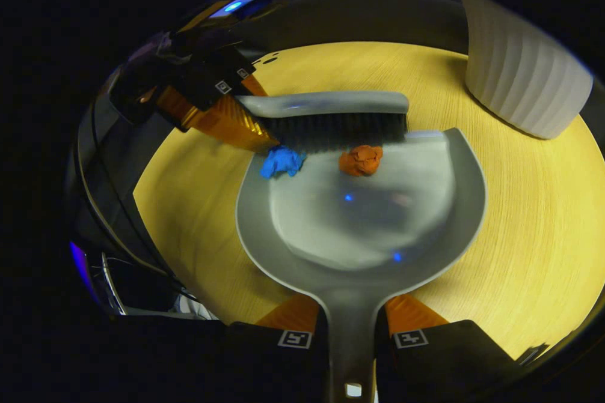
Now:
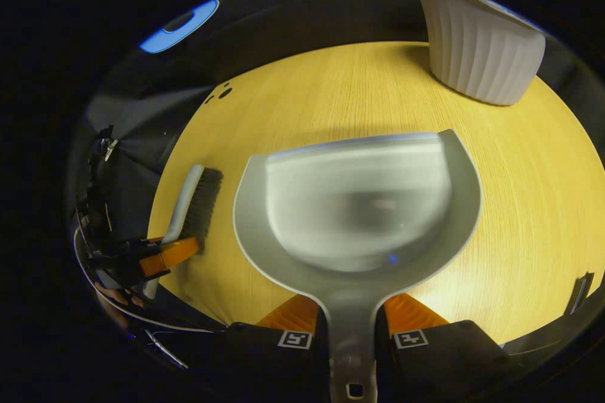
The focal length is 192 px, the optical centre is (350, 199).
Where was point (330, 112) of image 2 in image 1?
hidden
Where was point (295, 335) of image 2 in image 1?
on the gripper
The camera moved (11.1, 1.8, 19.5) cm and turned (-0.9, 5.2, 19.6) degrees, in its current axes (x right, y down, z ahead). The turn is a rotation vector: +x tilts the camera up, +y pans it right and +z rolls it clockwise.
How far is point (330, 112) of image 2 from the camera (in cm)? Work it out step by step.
In image 1: hidden, so can't triangulate
Depth by eye ≈ 25.1 cm
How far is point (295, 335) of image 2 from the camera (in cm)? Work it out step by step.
In image 1: it moves with the camera, so can't triangulate
Depth by eye ≈ 6.5 cm
